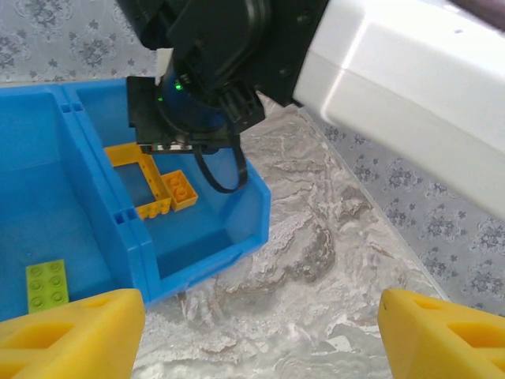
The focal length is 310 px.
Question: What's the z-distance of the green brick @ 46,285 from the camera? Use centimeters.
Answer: 29.4 centimeters

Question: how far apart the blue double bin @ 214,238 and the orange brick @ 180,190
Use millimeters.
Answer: 77 millimeters

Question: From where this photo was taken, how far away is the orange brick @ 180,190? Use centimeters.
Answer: 40.9 centimeters

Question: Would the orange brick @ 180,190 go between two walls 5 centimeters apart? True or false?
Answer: true

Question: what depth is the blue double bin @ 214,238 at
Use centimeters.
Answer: 41.2 centimeters

